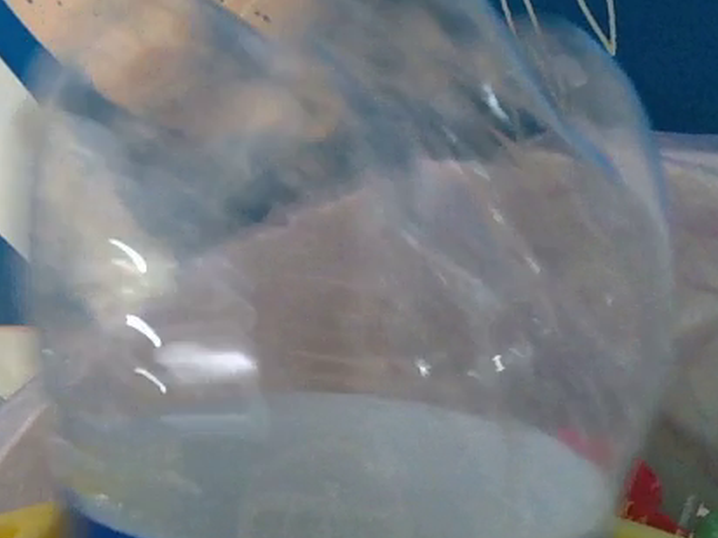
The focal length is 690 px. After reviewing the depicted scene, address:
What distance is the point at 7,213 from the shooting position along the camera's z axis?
1.345 feet

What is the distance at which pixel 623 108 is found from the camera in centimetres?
24.0

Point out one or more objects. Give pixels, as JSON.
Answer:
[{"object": "clear blue-labelled bottle", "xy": [342, 310]}]

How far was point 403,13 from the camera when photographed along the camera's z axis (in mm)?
233

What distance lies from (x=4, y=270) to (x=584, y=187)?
0.412 meters

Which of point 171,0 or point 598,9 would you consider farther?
point 171,0

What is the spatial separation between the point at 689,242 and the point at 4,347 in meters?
0.556

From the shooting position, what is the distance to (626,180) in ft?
0.718

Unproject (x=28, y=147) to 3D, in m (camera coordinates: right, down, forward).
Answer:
(-0.176, -0.065, 0.353)

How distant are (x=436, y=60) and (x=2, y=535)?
194 millimetres

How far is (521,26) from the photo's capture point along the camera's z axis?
23.3cm

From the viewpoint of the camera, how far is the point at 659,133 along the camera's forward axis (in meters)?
0.248

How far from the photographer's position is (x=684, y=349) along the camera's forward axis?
0.767 feet

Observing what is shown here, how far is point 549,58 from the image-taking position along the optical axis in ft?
0.774

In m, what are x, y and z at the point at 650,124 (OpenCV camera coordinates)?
(0.101, -0.050, 0.247)

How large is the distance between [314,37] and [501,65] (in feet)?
0.217
